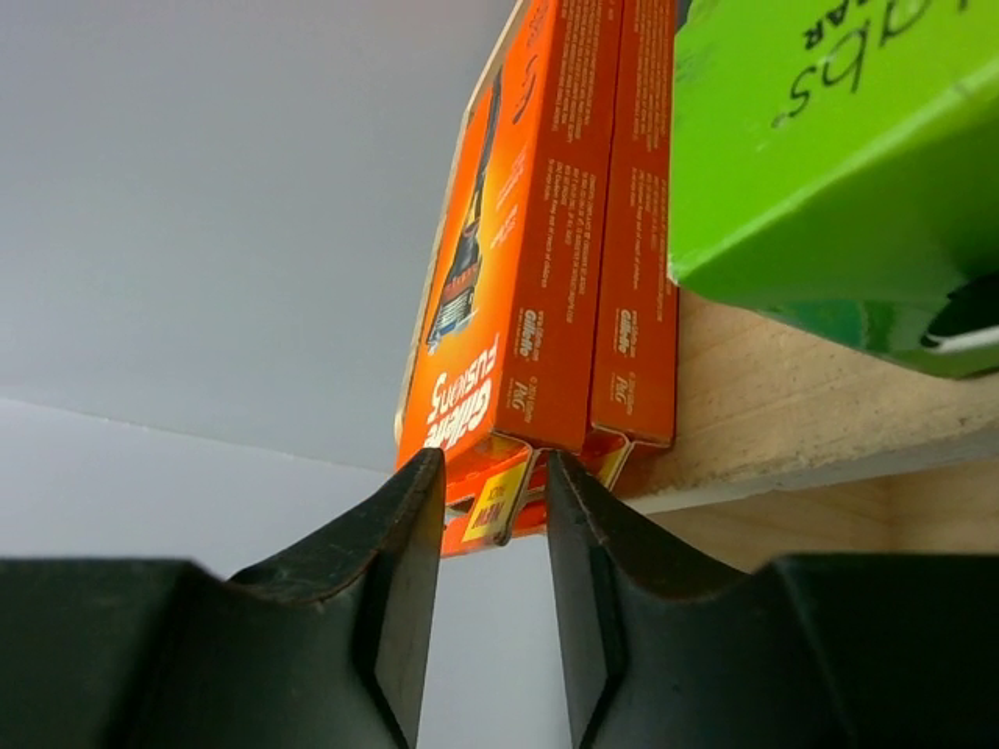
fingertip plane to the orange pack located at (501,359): 18 millimeters
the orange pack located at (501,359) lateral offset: 4 millimeters to the right
